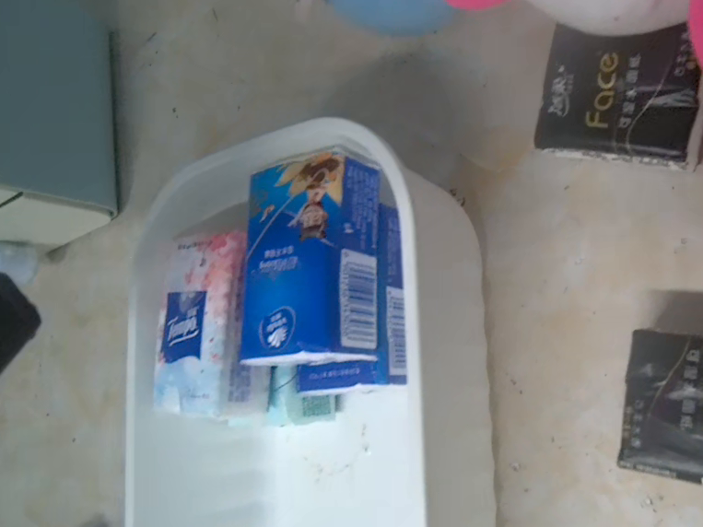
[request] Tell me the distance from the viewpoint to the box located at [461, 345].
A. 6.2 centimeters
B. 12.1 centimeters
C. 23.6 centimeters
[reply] C. 23.6 centimeters
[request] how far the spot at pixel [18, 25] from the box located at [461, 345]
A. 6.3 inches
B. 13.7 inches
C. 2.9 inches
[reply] B. 13.7 inches
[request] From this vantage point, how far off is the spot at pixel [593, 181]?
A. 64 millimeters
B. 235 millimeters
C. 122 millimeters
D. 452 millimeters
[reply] B. 235 millimeters
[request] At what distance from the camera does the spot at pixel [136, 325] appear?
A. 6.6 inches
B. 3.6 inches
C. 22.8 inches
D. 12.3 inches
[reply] D. 12.3 inches
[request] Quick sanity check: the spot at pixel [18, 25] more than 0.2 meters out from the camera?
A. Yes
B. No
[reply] A. Yes
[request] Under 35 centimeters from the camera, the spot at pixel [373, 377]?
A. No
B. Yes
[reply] B. Yes
